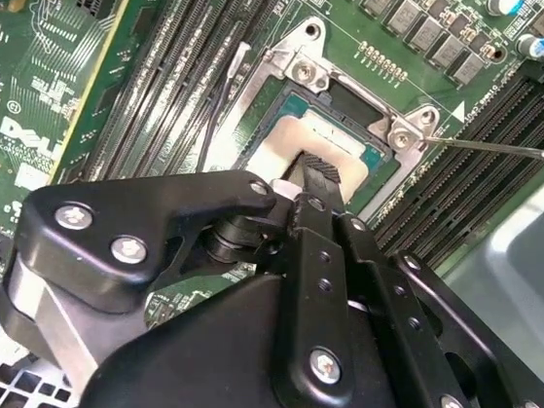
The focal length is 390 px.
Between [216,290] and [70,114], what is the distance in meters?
0.106

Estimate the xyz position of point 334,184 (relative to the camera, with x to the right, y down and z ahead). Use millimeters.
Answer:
(25, -8, 152)

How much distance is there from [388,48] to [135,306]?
123 mm

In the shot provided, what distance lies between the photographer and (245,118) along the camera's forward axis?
0.153 metres

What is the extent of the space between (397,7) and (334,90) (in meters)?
0.035

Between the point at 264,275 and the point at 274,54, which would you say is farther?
the point at 274,54

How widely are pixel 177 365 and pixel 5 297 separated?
0.147 ft

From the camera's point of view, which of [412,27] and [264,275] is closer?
[264,275]

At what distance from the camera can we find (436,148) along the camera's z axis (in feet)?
0.518

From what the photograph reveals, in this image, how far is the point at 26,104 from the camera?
156 millimetres

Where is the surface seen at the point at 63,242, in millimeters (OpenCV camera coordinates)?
(-35, 7, 67)

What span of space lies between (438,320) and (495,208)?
0.088 meters

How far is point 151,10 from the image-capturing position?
12.7 centimetres

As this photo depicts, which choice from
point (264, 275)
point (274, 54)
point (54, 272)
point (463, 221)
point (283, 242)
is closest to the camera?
point (54, 272)

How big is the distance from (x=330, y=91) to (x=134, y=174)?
0.089m

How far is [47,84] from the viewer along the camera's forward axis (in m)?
0.151

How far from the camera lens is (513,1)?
0.405 feet

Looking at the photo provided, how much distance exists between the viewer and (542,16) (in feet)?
0.429

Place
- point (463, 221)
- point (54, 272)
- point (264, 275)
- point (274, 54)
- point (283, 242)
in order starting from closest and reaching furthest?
point (54, 272)
point (264, 275)
point (283, 242)
point (274, 54)
point (463, 221)

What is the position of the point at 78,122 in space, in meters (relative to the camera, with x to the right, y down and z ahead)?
(-0.062, -0.026, 0.124)

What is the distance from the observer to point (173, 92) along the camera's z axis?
14.9cm

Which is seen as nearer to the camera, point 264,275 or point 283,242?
point 264,275

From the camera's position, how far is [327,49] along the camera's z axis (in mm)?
141
